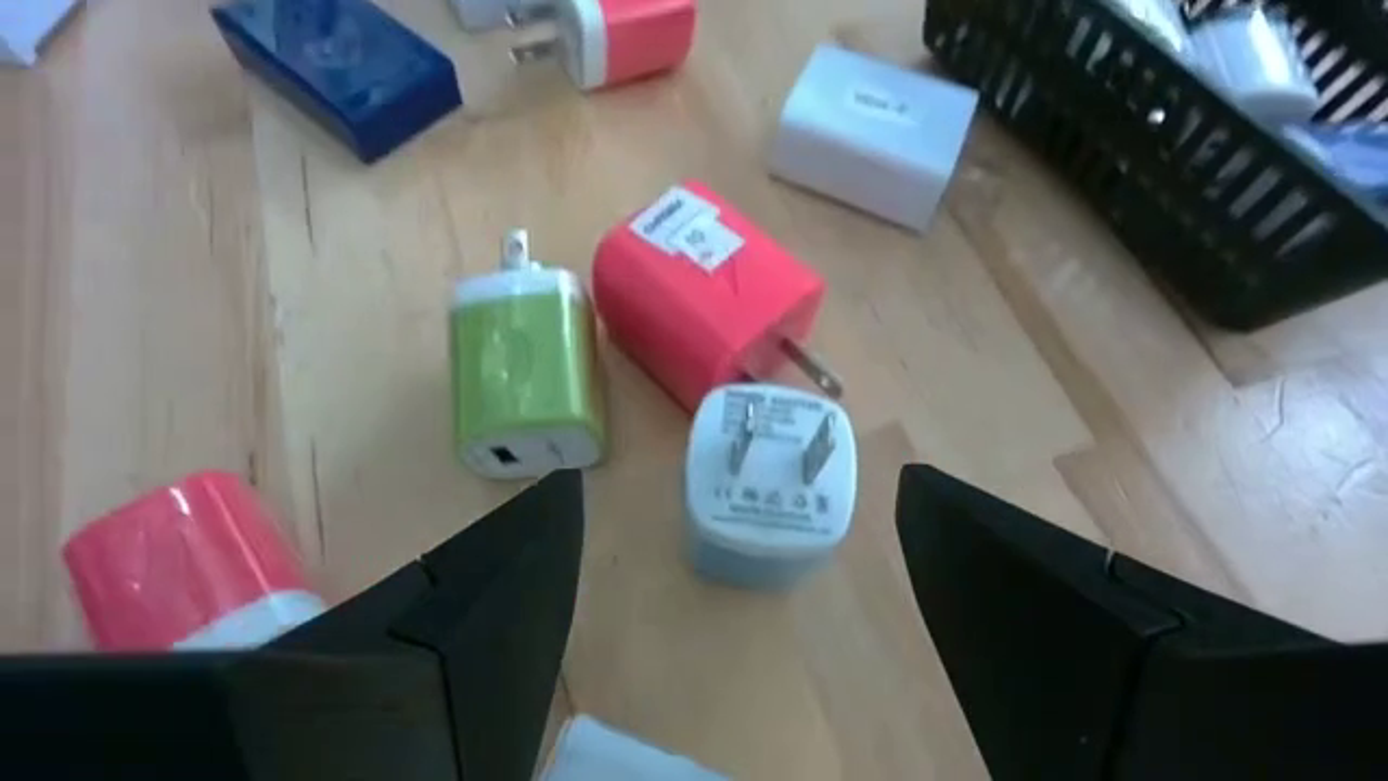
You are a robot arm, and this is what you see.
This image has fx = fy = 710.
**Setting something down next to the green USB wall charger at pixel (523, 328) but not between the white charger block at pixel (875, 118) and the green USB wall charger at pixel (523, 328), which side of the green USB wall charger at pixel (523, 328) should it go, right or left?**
left

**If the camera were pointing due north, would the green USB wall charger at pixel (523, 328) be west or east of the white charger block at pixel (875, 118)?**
west

